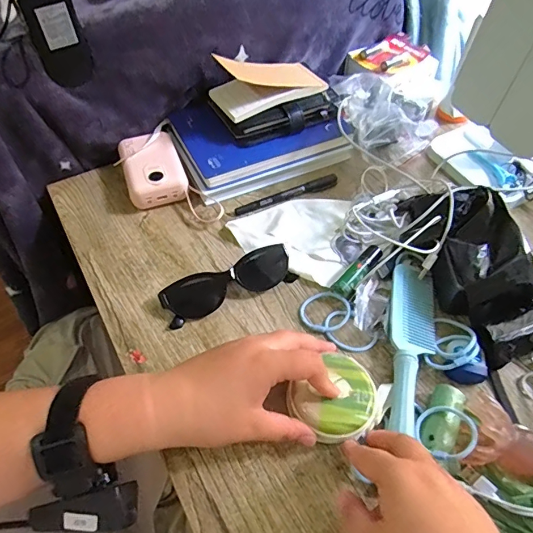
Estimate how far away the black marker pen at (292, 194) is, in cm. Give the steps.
Edge pixels: (233, 214), (337, 179)
Physical size across the view ≈ 13.5 cm
Size in the image = √((337 - 233)² + (214 - 179)²) = 110 px
Focal length ≈ 440 px
Depth = focal length · physical size / size in the image = 440 · 13.5 / 110 = 54.0 cm
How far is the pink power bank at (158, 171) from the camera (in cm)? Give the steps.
Edge pixels: (143, 135), (162, 206)
Physical size across the view ≈ 9.1 cm
Size in the image = √((162 - 143)² + (206 - 135)²) = 73 px
Depth = focal length · physical size / size in the image = 440 · 9.1 / 73 = 54.8 cm
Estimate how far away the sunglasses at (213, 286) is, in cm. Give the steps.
Edge pixels: (163, 308), (288, 257)
Physical size across the view ≈ 13.9 cm
Size in the image = √((288 - 163)² + (308 - 257)²) = 135 px
Depth = focal length · physical size / size in the image = 440 · 13.9 / 135 = 45.3 cm
